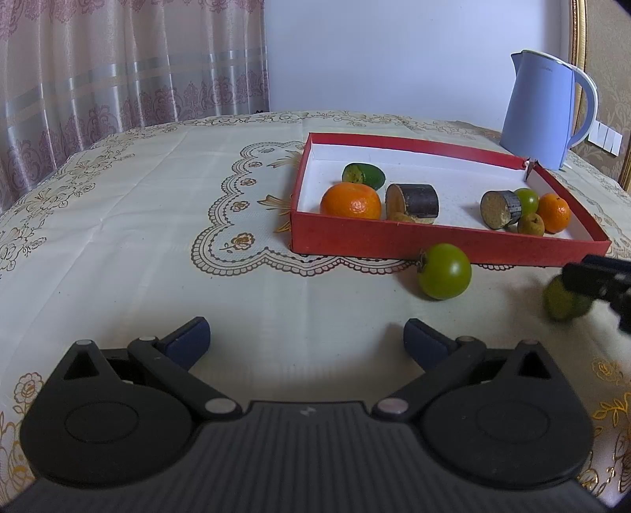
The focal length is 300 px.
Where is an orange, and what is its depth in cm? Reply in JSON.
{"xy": [345, 200], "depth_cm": 20.2}
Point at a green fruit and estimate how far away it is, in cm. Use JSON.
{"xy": [443, 271], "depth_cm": 15.6}
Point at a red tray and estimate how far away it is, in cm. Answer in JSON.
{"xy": [461, 173], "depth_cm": 32.3}
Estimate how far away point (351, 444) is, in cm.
4.8
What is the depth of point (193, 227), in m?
0.232
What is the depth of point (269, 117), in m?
0.530
